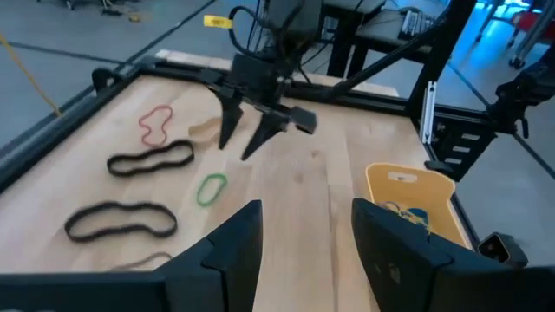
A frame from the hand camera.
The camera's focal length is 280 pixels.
Operator: Fingertips: closer than 30 cm to the orange-yellow bin at column 408, row 192? Answer yes or no.
Robot: No.
